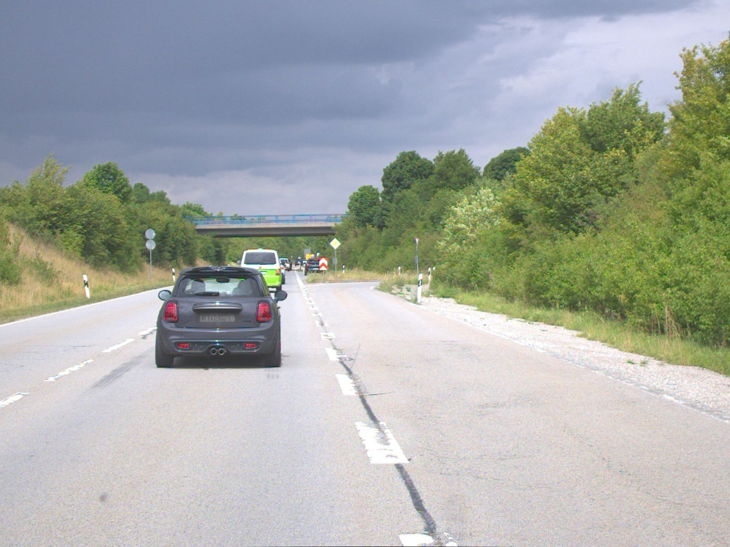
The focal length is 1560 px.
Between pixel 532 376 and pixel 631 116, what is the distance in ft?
118

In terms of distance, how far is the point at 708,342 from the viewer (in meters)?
27.7

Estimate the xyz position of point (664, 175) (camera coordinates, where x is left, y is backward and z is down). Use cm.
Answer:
(-897, -4673, -292)

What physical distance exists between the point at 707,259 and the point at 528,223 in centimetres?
3468

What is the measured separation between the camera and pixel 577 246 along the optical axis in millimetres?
47337

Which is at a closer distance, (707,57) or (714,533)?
(714,533)

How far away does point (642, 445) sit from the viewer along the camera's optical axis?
12.9 metres

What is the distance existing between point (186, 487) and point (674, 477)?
11.3 feet

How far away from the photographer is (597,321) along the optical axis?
37.8 m

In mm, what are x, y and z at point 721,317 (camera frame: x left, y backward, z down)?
(-6224, -27277, 752)

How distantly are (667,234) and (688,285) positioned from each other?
5173 mm

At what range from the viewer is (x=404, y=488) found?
10.6m

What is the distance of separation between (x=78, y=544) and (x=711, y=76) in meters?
39.0

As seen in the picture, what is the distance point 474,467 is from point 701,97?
33.4 m

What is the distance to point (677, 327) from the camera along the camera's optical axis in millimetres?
31828

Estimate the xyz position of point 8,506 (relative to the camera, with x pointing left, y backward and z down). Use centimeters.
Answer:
(223, -978, 145)

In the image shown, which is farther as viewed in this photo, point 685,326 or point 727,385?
point 685,326

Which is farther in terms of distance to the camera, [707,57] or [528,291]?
[528,291]

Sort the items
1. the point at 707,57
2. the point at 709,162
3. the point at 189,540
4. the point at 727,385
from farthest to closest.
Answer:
the point at 707,57 → the point at 709,162 → the point at 727,385 → the point at 189,540

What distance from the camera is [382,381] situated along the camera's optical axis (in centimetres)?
1982

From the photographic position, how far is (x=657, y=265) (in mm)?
34023

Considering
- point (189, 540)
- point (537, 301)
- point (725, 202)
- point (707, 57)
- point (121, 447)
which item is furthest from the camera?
point (537, 301)

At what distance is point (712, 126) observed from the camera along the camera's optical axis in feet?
129
